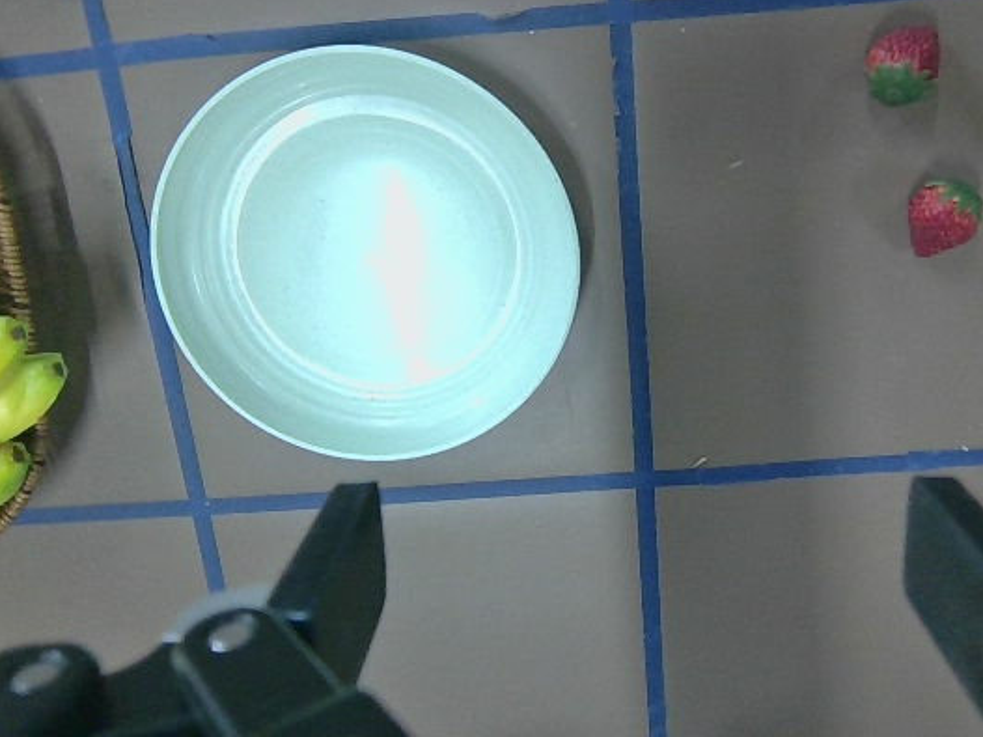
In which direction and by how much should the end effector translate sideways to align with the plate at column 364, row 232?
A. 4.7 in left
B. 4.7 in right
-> A.
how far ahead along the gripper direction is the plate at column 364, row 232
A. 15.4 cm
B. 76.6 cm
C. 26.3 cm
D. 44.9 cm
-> C.
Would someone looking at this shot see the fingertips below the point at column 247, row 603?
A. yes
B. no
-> B.
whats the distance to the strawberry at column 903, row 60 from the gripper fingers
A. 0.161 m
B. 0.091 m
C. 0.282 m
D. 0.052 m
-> C.
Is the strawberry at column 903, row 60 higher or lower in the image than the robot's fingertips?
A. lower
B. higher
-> B.
